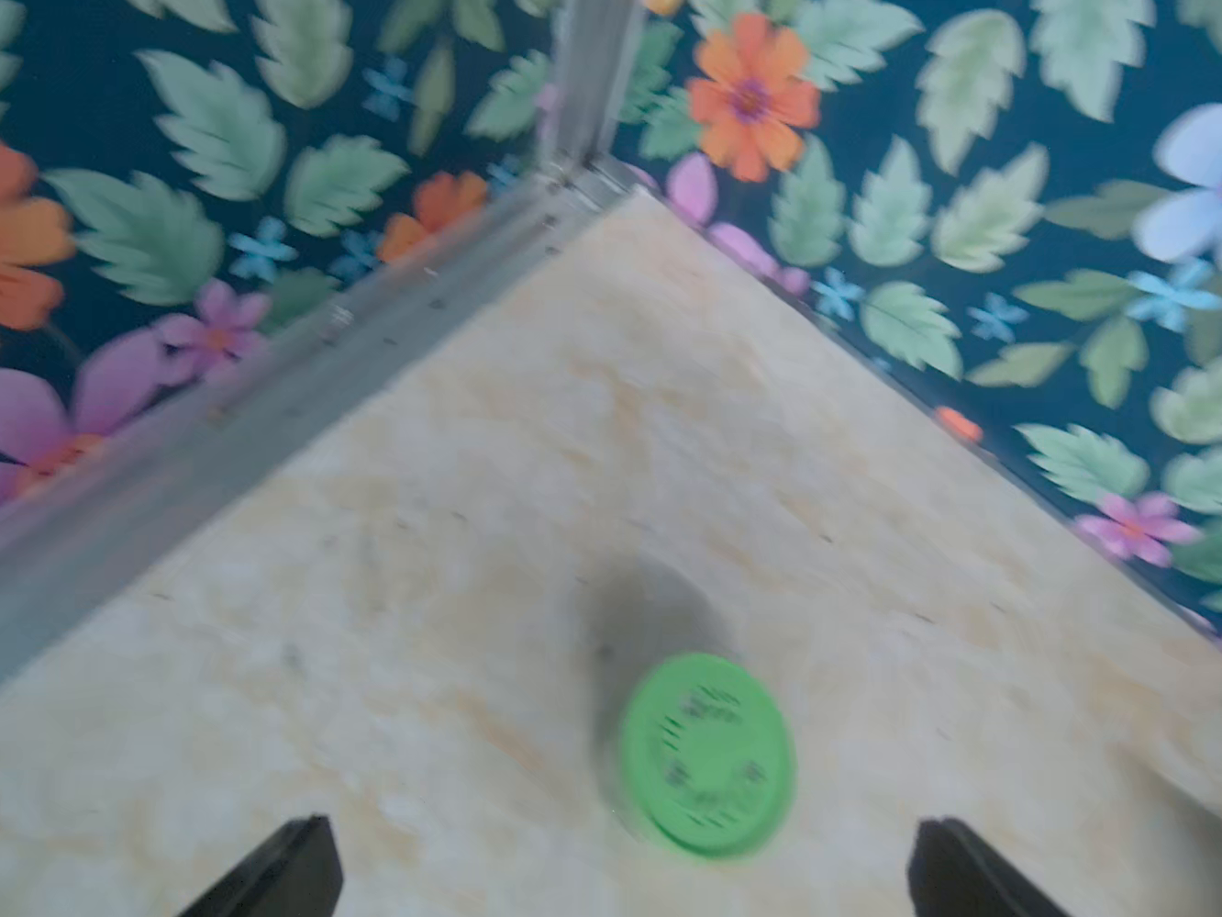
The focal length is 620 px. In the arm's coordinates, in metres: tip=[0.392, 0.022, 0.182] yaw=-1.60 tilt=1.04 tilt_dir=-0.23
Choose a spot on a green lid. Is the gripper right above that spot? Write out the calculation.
Green lid: pixel (707, 754)
Going straight down, the gripper lands at: (496, 874)
Gap right in the image: about 0.066 m
Gap up in the image: about 0.036 m
Image right, in the arm's axes = (cos(yaw), sin(yaw)) = (cos(-1.60), sin(-1.60)) = (-0.029, -1.000)
Image up, in the arm's axes = (-sin(yaw), cos(yaw)) = (1.000, -0.029)
Move = gap right * image right + gap up * image up = 0.066 * (-0.029, -1.000) + 0.036 * (1.000, -0.029) = (0.034, -0.067) m
Target = tip + move = (0.392, 0.022) + (0.034, -0.067) = (0.426, -0.045) m
Length of the move = sqrt(0.034^2 + (-0.067)^2) = 0.075 m
Lined up (within 0.02 m)? 0.075 >= 0.02, so no
